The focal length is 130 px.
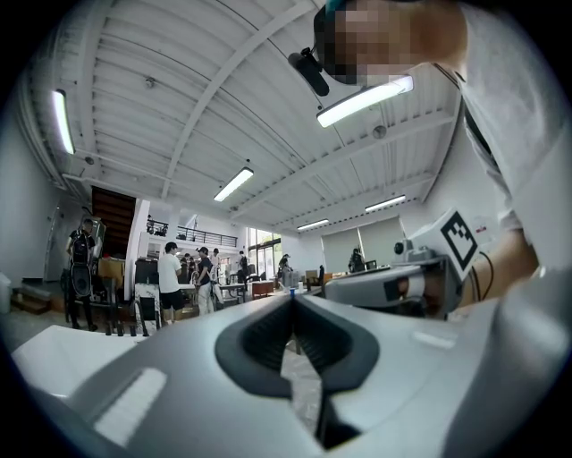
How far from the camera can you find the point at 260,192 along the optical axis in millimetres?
3046

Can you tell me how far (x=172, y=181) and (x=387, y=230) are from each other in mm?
6229

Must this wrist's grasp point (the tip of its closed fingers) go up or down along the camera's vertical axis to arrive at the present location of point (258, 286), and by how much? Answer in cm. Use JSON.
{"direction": "down", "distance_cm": 172.2}

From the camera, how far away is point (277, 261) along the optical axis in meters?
4.944

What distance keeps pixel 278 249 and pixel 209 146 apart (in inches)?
155.65

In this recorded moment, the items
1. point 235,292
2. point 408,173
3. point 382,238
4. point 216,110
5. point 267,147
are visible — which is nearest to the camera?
point 216,110

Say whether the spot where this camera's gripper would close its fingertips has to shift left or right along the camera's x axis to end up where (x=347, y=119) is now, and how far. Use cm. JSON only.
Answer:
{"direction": "right", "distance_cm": 77.3}

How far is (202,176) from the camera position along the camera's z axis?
2278mm

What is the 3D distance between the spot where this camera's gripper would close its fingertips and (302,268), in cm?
538.4

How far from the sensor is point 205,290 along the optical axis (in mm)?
2218

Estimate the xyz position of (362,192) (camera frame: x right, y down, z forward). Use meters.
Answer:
(1.968, -0.962, 3.381)

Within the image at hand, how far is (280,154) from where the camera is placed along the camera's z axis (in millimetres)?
2062

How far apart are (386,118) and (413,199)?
3.860 metres

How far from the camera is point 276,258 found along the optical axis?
195.15 inches

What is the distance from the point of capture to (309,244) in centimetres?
528.5

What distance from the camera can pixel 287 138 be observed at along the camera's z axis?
1769 mm

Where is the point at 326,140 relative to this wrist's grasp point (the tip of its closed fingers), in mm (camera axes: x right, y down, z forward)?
(555, -1396, 1733)

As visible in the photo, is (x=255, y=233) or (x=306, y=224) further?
(x=255, y=233)

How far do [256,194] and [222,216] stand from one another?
129.6 cm

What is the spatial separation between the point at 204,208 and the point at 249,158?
2031 millimetres

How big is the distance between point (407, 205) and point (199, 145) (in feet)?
19.748

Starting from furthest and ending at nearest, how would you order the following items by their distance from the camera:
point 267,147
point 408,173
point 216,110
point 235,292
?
point 235,292 > point 408,173 > point 267,147 > point 216,110

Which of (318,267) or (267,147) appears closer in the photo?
(267,147)

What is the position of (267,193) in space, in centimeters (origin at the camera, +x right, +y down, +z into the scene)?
(-48.3, -74.5, 286.2)

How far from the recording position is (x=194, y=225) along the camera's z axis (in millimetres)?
4668

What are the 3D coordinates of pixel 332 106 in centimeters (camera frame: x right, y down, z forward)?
(43.7, -126.4, 110.2)

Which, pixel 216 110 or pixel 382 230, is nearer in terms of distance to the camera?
pixel 216 110
